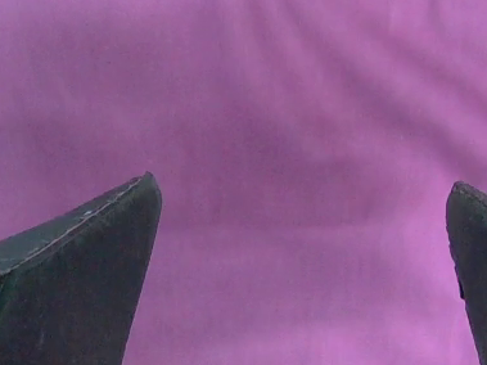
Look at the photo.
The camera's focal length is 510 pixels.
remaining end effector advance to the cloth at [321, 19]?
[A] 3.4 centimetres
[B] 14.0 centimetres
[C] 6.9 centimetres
C
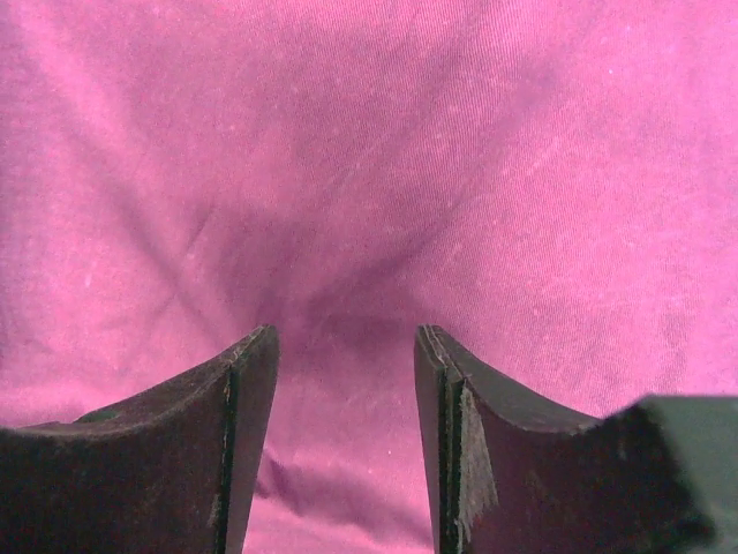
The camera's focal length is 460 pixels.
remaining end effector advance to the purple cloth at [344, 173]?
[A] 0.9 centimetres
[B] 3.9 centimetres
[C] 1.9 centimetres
B
